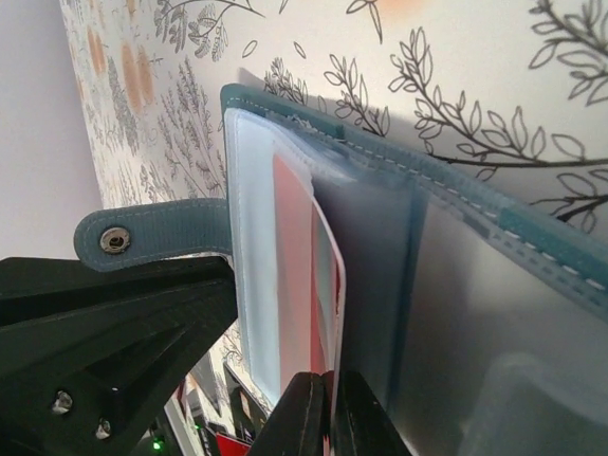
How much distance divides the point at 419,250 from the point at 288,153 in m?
0.04

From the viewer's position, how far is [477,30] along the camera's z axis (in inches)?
2.42

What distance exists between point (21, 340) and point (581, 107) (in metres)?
0.15

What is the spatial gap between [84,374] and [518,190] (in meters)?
0.15

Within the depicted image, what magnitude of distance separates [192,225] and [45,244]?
586 millimetres

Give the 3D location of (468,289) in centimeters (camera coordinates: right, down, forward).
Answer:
(2.6, 1.0, 7.1)

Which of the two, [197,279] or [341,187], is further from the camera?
[197,279]

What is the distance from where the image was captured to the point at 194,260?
0.542 feet

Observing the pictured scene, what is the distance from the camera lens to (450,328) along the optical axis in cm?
7.7

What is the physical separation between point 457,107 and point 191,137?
145mm

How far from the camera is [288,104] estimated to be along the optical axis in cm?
11.1

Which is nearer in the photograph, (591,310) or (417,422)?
(591,310)

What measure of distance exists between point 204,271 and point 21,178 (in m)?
0.56

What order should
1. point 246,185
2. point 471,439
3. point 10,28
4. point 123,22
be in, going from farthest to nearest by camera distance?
point 10,28 > point 123,22 > point 246,185 > point 471,439

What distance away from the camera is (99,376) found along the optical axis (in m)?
0.16

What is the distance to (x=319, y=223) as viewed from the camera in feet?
0.33

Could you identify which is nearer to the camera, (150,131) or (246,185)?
(246,185)

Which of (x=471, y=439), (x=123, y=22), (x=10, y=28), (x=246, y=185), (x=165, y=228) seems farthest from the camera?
(x=10, y=28)

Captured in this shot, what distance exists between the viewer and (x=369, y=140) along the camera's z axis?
0.281 ft

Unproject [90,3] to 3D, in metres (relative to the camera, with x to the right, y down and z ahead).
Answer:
(-0.160, -0.168, 0.348)

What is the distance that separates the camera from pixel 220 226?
0.16m

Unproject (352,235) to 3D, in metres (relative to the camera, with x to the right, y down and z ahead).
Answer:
(0.010, 0.002, 0.095)

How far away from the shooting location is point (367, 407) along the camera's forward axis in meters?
0.07
